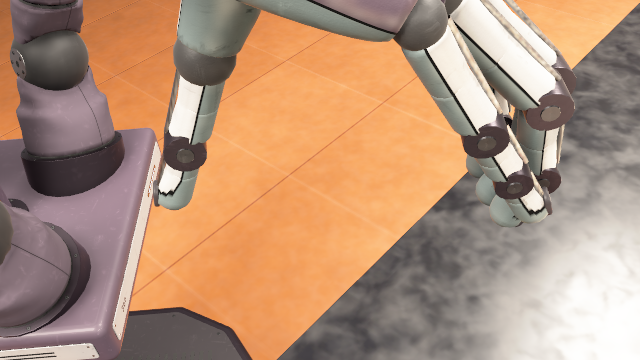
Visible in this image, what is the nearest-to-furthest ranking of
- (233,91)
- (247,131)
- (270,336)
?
(270,336)
(247,131)
(233,91)

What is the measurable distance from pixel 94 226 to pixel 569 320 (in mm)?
683

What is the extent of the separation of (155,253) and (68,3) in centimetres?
131.7

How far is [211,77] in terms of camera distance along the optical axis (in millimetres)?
212

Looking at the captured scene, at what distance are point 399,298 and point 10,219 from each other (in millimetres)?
472

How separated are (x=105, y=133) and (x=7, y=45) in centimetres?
272.6

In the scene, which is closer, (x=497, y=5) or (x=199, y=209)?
(x=497, y=5)

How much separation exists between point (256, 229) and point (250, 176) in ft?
0.94

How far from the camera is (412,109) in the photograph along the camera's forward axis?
2604 millimetres

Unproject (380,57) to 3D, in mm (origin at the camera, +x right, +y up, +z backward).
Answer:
(295, 598, -2932)

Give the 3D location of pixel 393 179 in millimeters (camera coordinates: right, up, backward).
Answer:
(280, 2, -2286)

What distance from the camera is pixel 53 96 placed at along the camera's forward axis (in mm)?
955

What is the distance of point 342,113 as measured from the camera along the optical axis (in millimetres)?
2617

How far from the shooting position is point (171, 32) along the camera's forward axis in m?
3.26

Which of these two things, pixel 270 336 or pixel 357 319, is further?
pixel 270 336

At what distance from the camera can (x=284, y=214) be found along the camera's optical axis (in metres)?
2.19

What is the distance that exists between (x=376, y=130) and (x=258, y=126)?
50.7 cm

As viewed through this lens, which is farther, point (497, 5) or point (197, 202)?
point (197, 202)

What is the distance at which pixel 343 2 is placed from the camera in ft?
0.47

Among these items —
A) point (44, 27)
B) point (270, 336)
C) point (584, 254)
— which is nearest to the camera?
point (584, 254)

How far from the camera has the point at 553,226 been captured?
79.3cm

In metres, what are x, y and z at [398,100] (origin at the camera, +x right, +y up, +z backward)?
(0.347, 0.352, -2.659)

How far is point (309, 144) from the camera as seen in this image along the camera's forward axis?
247.5 centimetres
